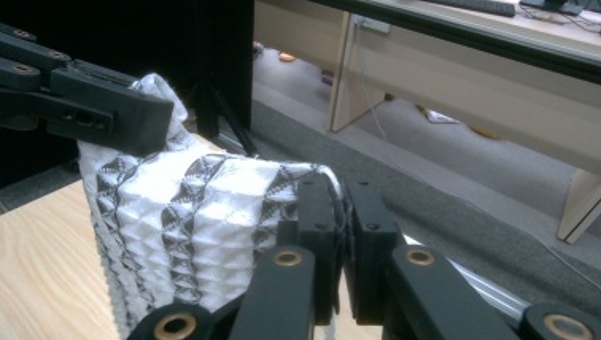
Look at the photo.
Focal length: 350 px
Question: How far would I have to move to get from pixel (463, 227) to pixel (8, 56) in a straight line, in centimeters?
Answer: Straight line: 151.8 centimeters.

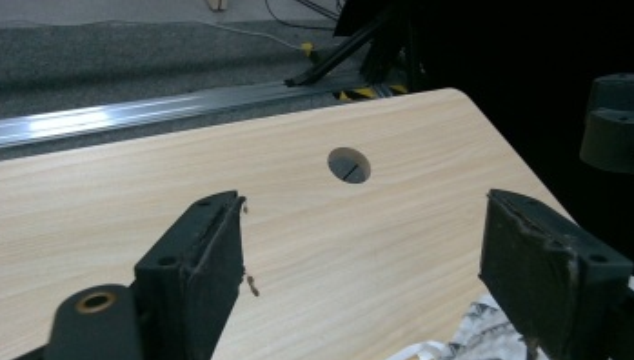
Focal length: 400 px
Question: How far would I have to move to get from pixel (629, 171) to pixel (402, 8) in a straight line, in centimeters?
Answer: Straight line: 125.1 centimeters.

